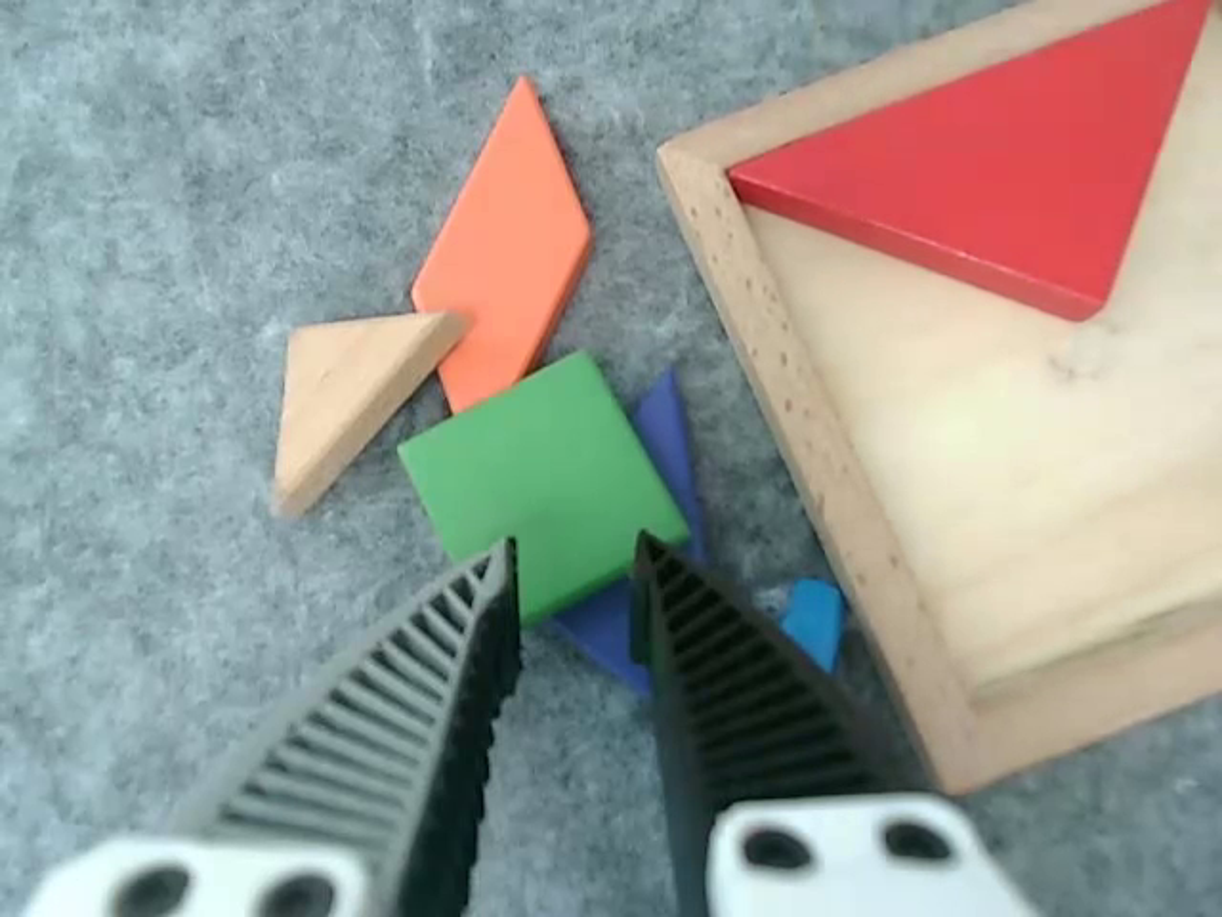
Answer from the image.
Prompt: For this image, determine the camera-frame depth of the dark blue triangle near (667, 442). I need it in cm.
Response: 14.7 cm from the camera.

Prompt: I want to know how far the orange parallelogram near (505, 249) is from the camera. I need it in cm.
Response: Approximately 15.7 cm.

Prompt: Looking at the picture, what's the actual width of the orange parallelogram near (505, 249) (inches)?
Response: Around 1.1 in across.

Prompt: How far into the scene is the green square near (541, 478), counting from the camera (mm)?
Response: The camera is 137 mm from the green square near (541, 478).

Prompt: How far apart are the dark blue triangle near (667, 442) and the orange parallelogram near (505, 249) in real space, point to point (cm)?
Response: roughly 4.7 cm

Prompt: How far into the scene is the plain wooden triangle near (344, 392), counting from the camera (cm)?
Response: I'd estimate 15.3 cm.

